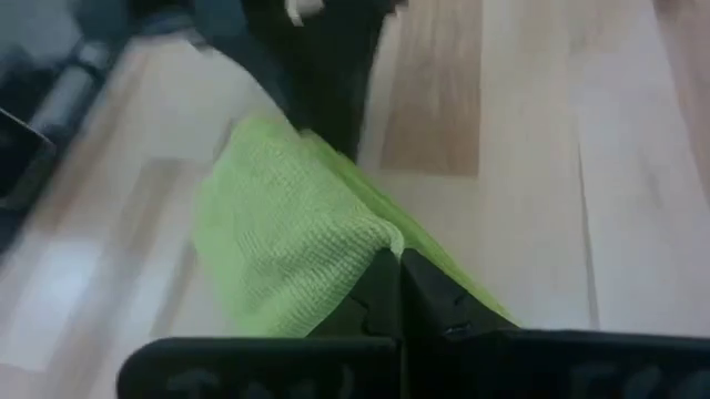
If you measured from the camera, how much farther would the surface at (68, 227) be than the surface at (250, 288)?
Estimated 2.1 in.
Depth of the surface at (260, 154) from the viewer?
It's roughly 5.6 in from the lens.
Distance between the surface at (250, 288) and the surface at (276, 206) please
They're about 1.3 in apart.
